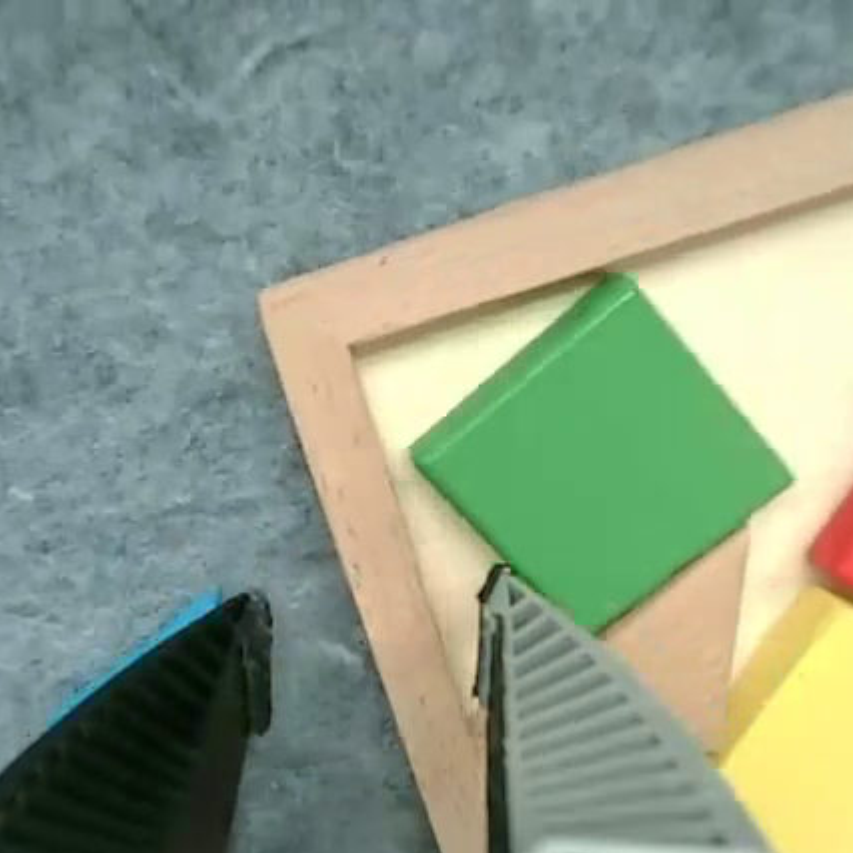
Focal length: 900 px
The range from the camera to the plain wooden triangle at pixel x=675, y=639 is 12.2 cm.
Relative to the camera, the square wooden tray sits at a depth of 10.6 cm.
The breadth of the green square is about 3.4 cm.
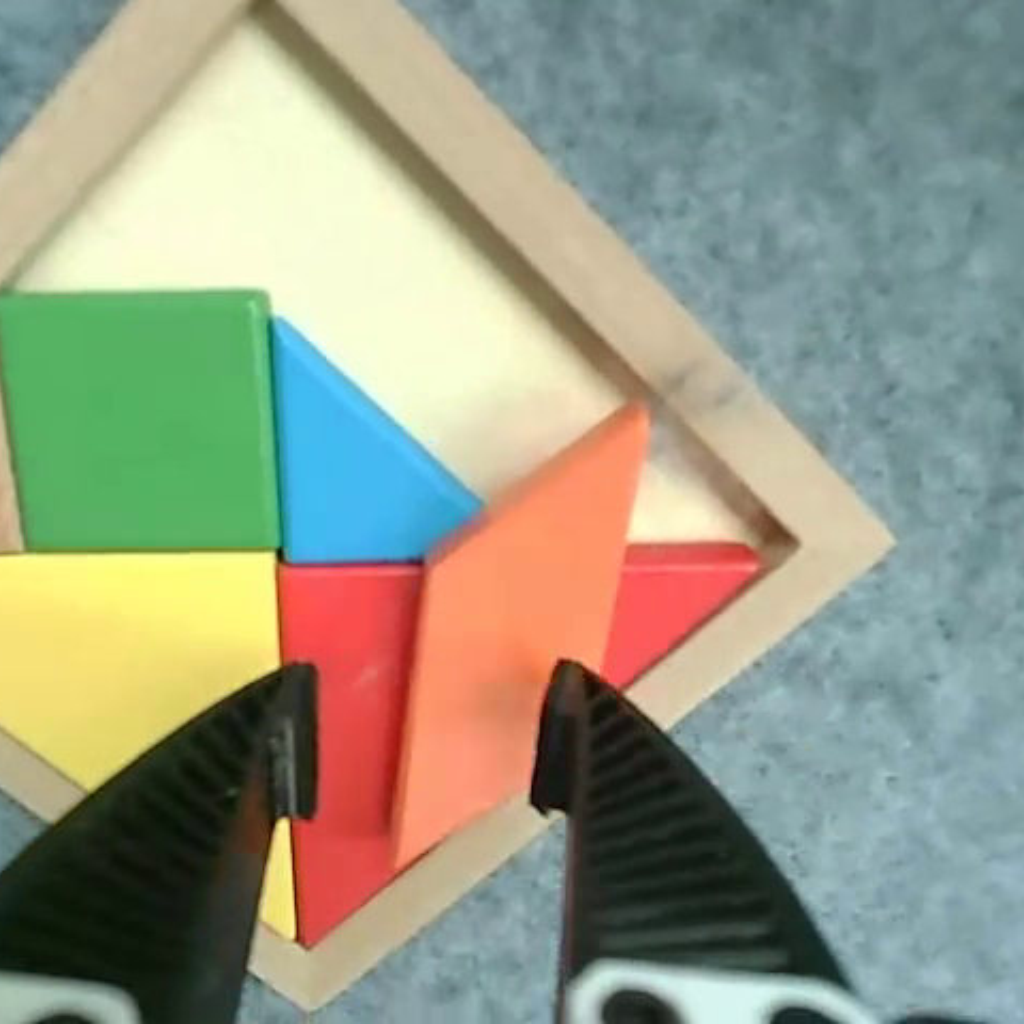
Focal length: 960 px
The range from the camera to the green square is 12.5 cm.
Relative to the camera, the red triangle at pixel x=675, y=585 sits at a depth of 13.5 cm.
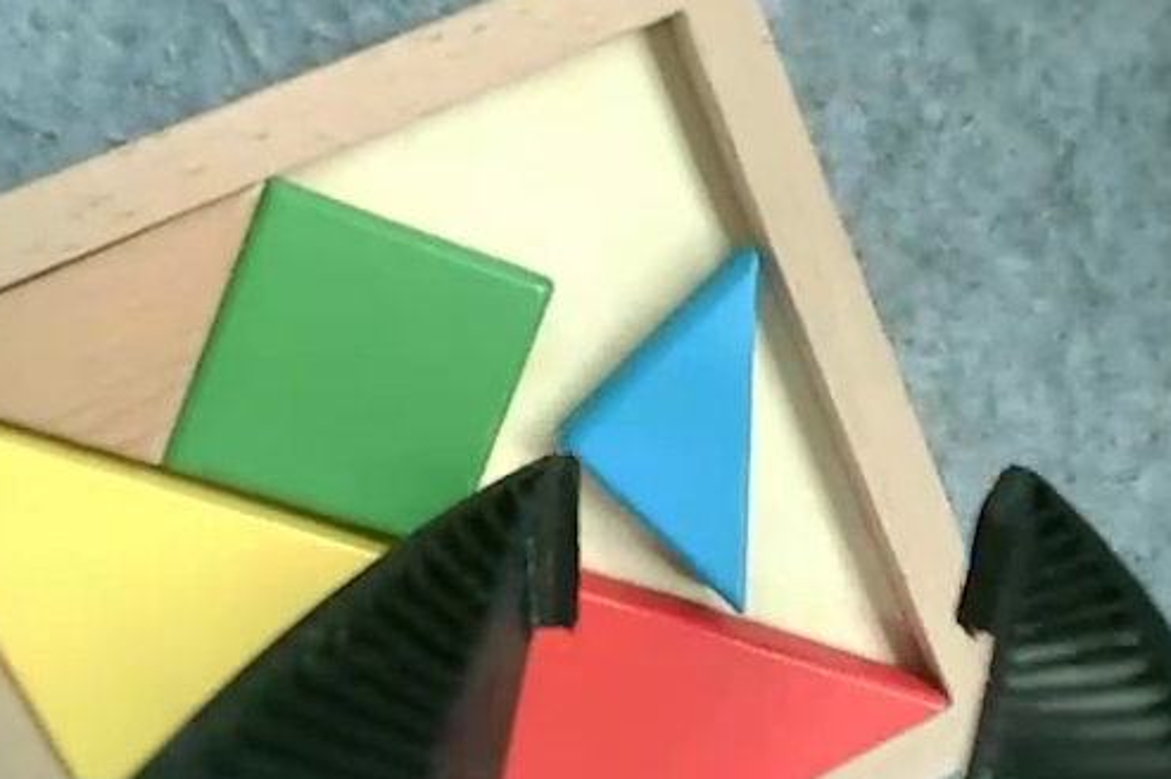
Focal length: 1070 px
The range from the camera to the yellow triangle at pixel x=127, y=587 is 12.4 cm.
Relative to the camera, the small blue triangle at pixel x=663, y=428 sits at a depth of 13.4 cm.
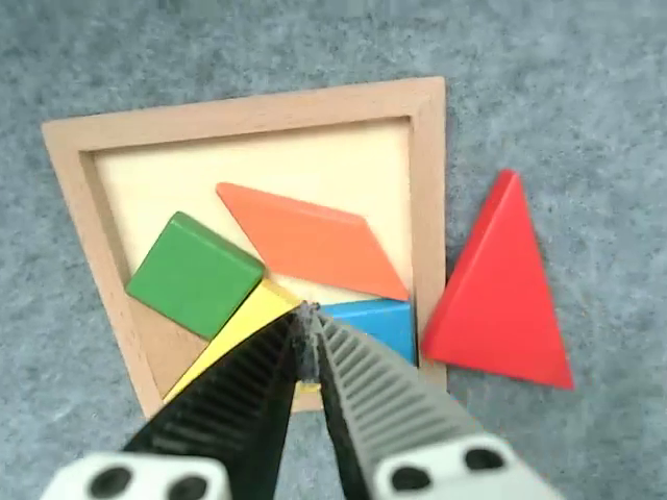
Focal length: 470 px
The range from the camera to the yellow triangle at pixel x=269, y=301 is 16.4 cm.
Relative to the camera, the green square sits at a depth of 16.1 cm.
